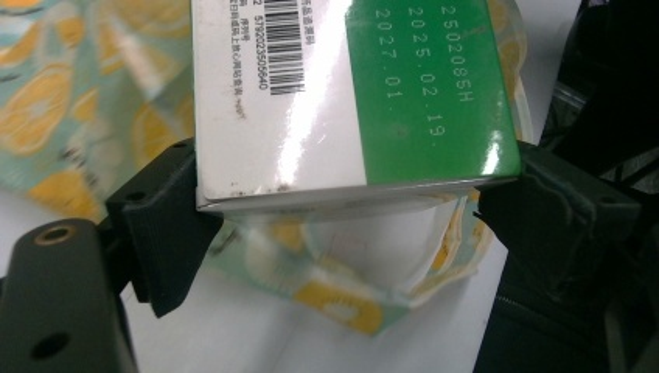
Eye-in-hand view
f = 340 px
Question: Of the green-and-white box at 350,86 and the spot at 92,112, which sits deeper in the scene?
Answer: the spot at 92,112

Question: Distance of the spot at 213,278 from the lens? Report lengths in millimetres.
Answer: 206 mm

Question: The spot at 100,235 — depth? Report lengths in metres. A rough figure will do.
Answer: 0.07 m

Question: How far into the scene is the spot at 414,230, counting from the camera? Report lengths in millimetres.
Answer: 236 mm

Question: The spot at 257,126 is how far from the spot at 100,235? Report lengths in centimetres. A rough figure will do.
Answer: 4 cm

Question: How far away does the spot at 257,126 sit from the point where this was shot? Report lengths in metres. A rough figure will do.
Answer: 0.07 m

